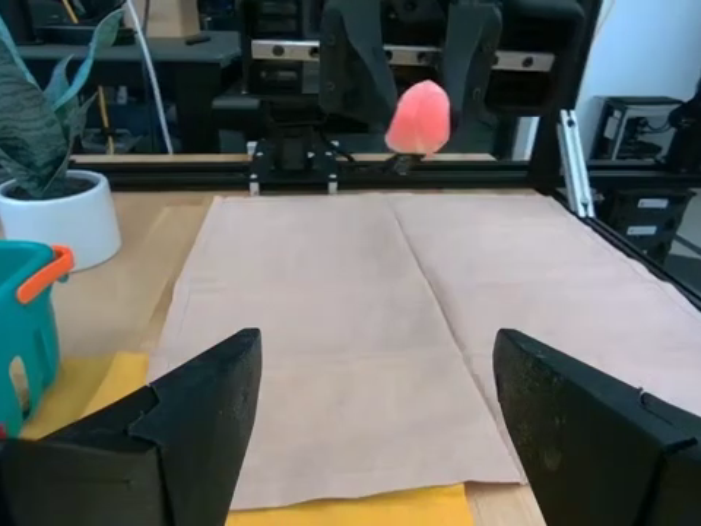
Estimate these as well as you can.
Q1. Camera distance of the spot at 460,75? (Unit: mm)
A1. I'd estimate 231 millimetres.

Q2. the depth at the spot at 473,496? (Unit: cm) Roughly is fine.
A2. 26 centimetres.

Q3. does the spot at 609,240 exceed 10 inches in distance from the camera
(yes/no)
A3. yes

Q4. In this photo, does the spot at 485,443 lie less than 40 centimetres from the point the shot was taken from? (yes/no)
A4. yes

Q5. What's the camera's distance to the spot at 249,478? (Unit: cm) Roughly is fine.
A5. Its depth is about 26 centimetres.

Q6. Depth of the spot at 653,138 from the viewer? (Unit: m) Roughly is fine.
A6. The spot at 653,138 sits about 3.16 metres away.

